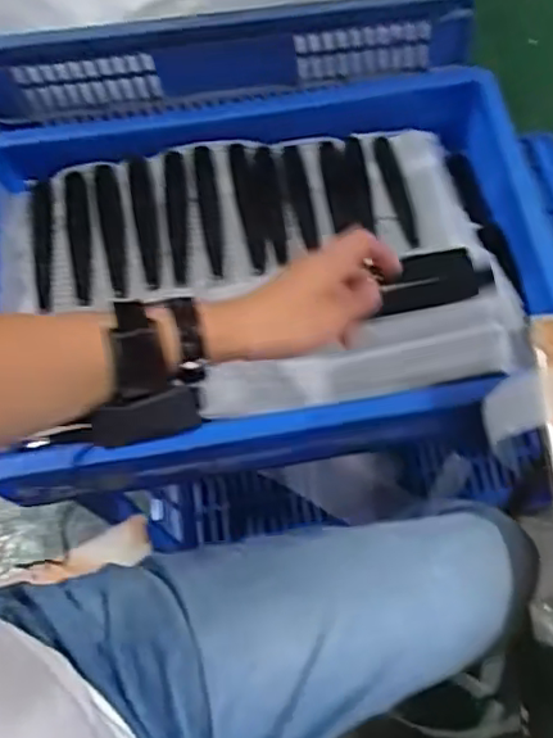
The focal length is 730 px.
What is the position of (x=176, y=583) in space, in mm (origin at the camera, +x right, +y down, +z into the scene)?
(-72, 158, 557)

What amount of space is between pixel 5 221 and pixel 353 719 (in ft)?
1.98

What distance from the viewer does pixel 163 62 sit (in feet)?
2.69

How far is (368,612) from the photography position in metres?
0.53

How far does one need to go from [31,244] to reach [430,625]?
0.61 m

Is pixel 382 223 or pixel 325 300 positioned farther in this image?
pixel 382 223

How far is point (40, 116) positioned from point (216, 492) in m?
0.62

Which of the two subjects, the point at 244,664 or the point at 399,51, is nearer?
the point at 244,664

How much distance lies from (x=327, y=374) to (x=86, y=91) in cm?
43.4

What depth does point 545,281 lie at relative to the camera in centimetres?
91.3

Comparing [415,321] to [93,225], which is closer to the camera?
[415,321]

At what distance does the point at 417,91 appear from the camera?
32.86 inches

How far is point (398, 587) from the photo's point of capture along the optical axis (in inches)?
21.26

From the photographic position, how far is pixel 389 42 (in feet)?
2.67

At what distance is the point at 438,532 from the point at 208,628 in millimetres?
187

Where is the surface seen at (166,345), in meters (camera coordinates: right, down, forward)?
(-0.076, -0.017, 0.524)

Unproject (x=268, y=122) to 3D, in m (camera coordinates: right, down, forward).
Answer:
(-0.008, -0.285, 0.835)

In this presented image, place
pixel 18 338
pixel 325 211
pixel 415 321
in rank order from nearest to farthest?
1. pixel 18 338
2. pixel 415 321
3. pixel 325 211

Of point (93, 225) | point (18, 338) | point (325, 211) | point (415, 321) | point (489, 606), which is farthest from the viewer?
point (325, 211)

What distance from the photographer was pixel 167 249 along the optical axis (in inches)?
31.07

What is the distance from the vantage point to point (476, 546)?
1.832 feet

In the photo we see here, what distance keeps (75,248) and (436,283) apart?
40.3cm

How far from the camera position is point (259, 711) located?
52.7 centimetres
